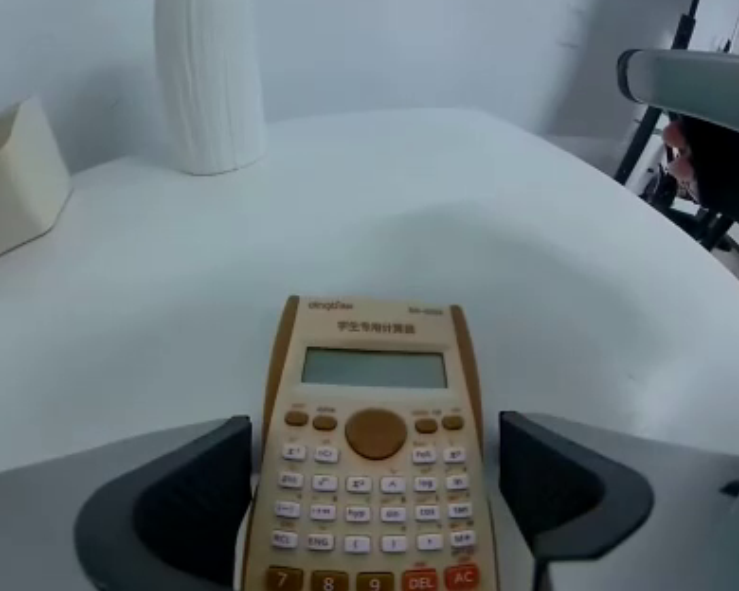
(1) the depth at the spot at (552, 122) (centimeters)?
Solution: Depth: 79.5 cm.
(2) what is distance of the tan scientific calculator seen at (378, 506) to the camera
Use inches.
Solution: 2.4 in, roughly.
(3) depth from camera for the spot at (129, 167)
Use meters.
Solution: The spot at (129, 167) sits about 0.251 m away.
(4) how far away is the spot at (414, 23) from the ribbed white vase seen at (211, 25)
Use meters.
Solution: It's about 0.441 m.
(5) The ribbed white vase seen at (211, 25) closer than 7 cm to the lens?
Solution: No.
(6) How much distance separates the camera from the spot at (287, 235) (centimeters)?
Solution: It's 18.7 cm away.
